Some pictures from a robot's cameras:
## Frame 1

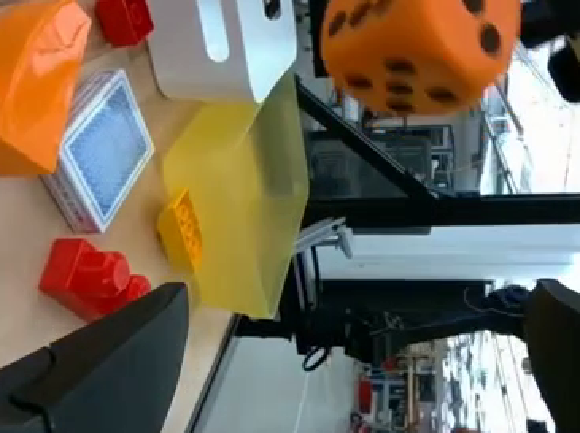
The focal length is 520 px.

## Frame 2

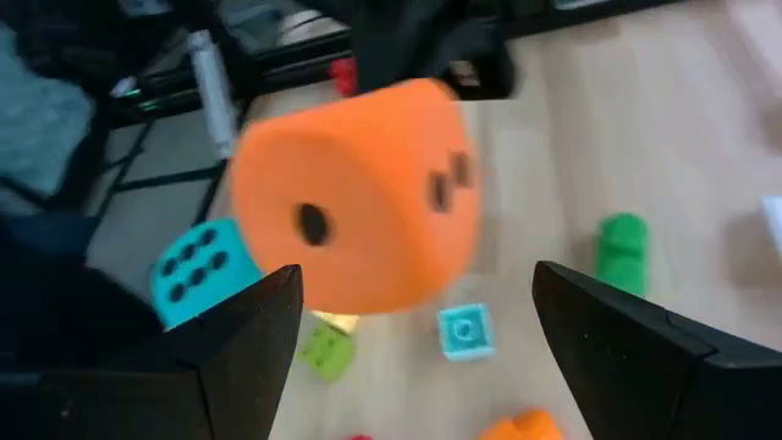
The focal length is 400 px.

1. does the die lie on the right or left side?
left
